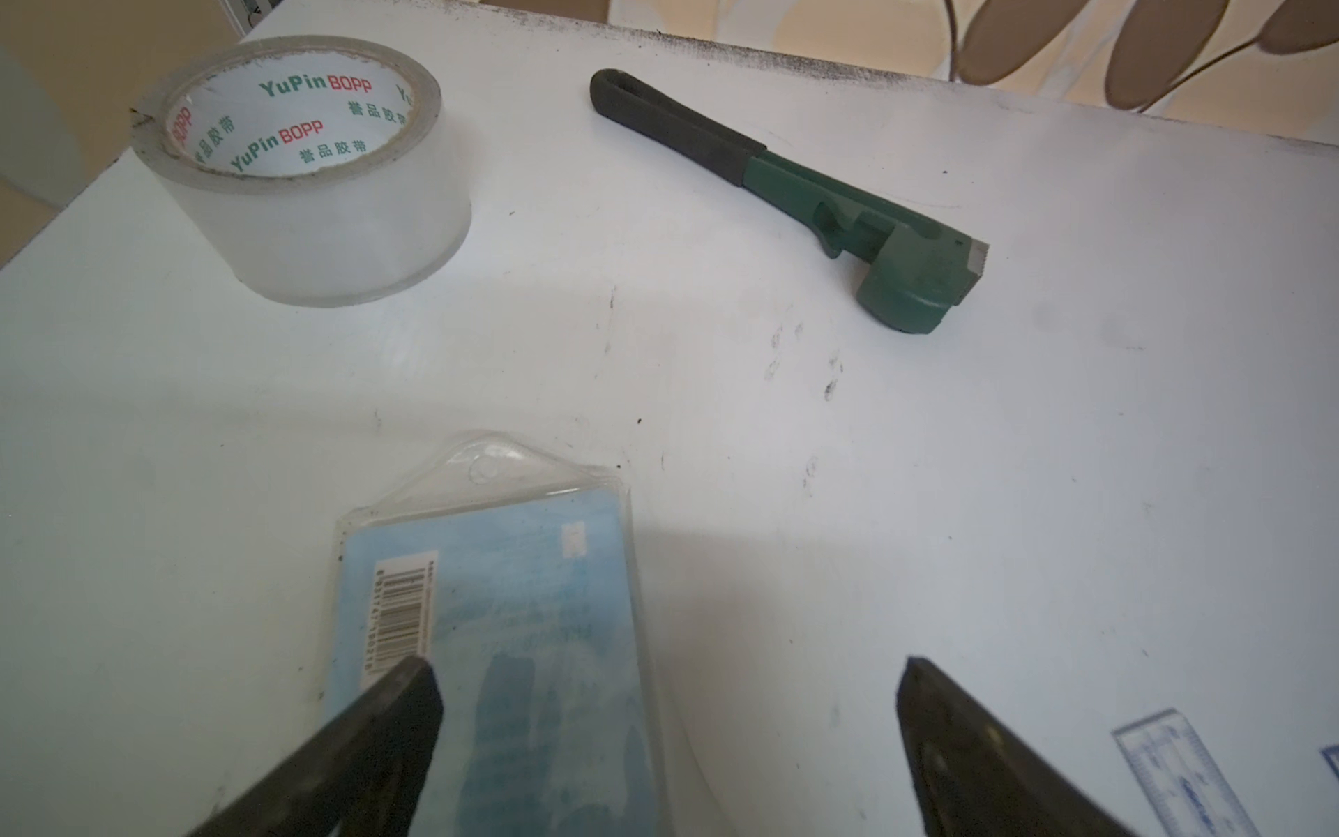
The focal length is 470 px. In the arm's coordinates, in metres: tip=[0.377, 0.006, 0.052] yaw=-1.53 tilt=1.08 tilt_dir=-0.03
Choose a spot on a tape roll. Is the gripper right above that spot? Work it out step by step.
Tape roll: pixel (290, 137)
Where the gripper would land: (650, 700)
Error right in the image ~ -0.163 m
Error up in the image ~ 0.197 m
Image right, in the arm's axes = (cos(yaw), sin(yaw)) = (cos(-1.53), sin(-1.53)) = (0.041, -0.999)
Image up, in the arm's axes = (-sin(yaw), cos(yaw)) = (0.999, 0.041)
Move = error right * image right + error up * image up = -0.163 * (0.041, -0.999) + 0.197 * (0.999, 0.041) = (0.190, 0.171) m
New position = tip + move = (0.377, 0.006) + (0.190, 0.171) = (0.567, 0.177) m
Distance to move = sqrt(0.190**2 + 0.171**2) = 0.256 m
Lined up (within 0.02 m)? 0.256 >= 0.02, so no
